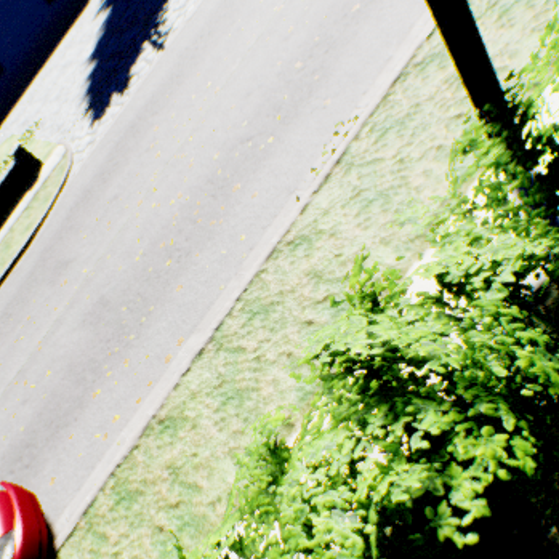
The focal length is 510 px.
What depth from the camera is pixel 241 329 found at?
603 centimetres

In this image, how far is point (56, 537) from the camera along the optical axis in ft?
19.9

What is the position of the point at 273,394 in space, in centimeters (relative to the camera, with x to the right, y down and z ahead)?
(-7, 120, 517)

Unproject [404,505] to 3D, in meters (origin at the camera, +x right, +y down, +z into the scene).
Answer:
(0.56, 1.03, 2.29)

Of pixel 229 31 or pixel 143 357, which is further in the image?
pixel 229 31

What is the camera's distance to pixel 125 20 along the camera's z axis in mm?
19420

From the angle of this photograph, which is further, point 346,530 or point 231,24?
point 231,24

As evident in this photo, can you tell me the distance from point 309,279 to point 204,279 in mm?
2028

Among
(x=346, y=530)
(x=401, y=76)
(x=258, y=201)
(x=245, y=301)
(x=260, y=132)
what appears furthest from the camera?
(x=260, y=132)

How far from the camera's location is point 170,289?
768 centimetres

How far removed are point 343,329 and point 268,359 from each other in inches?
116

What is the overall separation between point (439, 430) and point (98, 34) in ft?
76.1

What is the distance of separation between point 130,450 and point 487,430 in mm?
4874

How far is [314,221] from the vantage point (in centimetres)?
633

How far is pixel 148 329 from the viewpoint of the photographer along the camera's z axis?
7450 millimetres

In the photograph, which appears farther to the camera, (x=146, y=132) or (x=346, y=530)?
(x=146, y=132)

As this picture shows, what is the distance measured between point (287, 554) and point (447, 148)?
455 centimetres

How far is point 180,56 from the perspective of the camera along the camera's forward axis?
13124 millimetres

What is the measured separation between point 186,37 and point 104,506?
1178 centimetres

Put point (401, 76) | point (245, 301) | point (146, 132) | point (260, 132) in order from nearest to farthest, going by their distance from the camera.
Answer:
point (245, 301) < point (401, 76) < point (260, 132) < point (146, 132)

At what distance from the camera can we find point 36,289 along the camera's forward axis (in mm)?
11091

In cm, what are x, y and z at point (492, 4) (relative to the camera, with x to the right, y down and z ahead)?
(238, -308, 662)

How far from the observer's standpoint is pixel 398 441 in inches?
89.4
